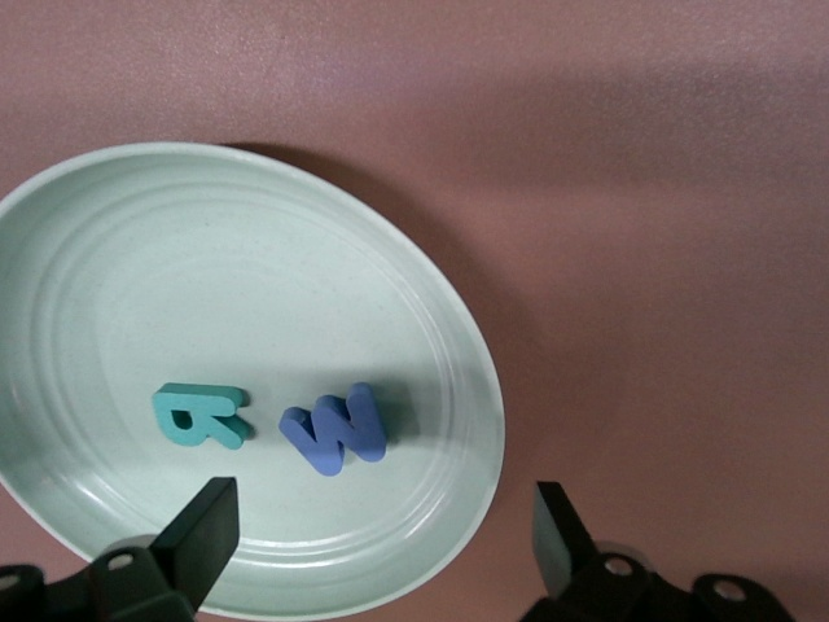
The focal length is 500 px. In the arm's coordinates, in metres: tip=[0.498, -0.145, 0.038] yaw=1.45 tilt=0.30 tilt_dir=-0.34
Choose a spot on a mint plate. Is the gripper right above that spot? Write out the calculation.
Mint plate: pixel (130, 259)
Going straight down, the gripper lands at: (399, 433)
Offset right in the image ≈ -0.095 m
Offset up in the image ≈ 0.073 m
Image right, in the arm's axes = (cos(yaw), sin(yaw)) = (cos(1.45), sin(1.45)) = (0.121, 0.993)
Image up, in the arm's axes = (-sin(yaw), cos(yaw)) = (-0.993, 0.121)
Move = offset right × image right + offset up × image up = -0.095 × (0.121, 0.993) + 0.073 × (-0.993, 0.121) = (-0.084, -0.086) m
Goal = tip + move = (0.498, -0.145) + (-0.084, -0.086) = (0.414, -0.231) m
Length of the move = √((-0.084)² + (-0.086)²) = 0.120 m
Lined up (within 0.02 m)? 0.120 ≥ 0.02, so no
